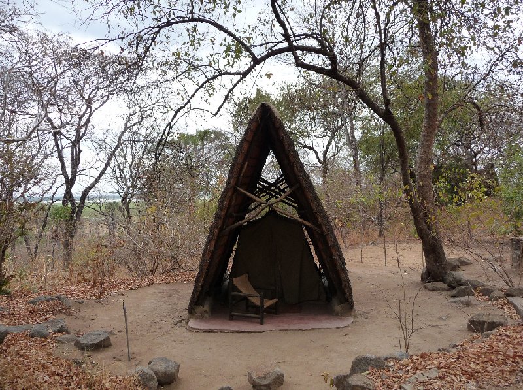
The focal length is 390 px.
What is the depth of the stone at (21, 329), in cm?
573.8
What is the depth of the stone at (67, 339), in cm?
562.9
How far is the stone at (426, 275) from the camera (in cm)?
900.8
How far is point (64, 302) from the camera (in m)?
7.355
